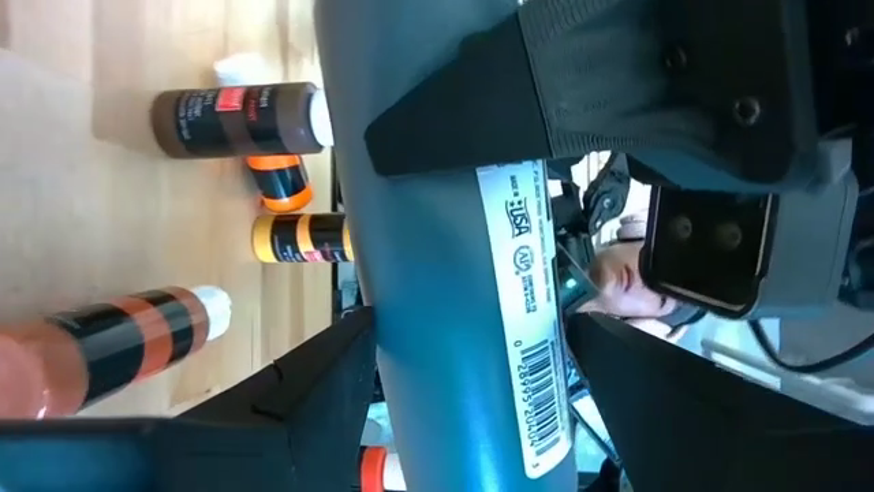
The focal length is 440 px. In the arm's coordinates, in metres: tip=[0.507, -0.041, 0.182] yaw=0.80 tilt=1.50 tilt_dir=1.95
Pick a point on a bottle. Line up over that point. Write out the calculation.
Bottle: at (77, 354)
Going straight down, the gripper lands at: (18, 372)
Offset right in the image ≈ 0.011 m
Offset up in the image ≈ 0.013 m
Image right, in the arm's axes = (cos(yaw), sin(yaw)) = (cos(0.80), sin(0.80)) = (0.697, 0.717)
Image up, in the arm's axes = (-sin(yaw), cos(yaw)) = (-0.717, 0.697)
Move = offset right × image right + offset up × image up = 0.011 × (0.697, 0.717) + 0.013 × (-0.717, 0.697) = (-0.002, 0.017) m
New position = tip + move = (0.507, -0.041) + (-0.002, 0.017) = (0.505, -0.024) m
Distance to move = √((-0.002)² + 0.017²) = 0.017 m
Lined up before moving (within 0.02 m)? 0.017 < 0.02, so yes
